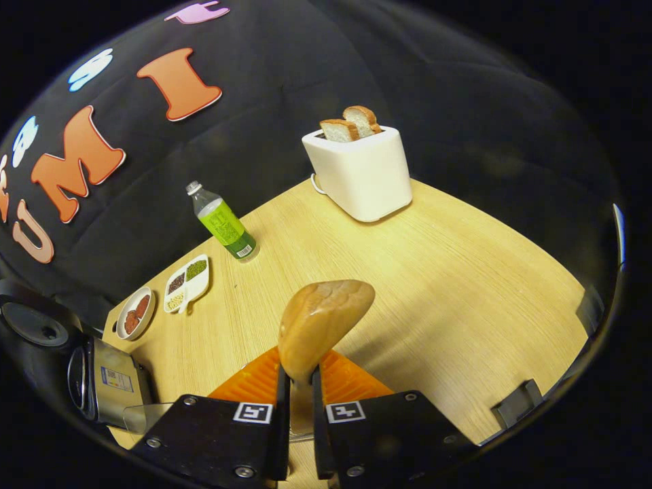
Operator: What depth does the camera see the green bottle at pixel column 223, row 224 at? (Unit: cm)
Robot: 36.6 centimetres
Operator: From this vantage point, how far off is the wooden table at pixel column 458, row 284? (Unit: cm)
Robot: 23.6 centimetres
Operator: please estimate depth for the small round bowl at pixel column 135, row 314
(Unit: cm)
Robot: 41.2 centimetres
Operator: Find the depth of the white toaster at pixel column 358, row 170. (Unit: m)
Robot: 0.291 metres
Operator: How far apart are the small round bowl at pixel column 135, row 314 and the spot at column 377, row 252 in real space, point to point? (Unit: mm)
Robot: 666 millimetres
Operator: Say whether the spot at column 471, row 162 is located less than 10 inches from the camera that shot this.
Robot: no
